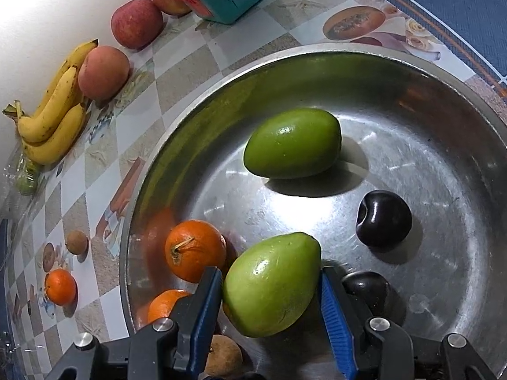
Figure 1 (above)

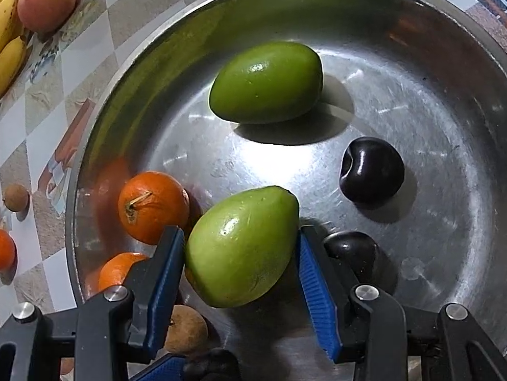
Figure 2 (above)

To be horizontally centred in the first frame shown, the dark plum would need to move left.
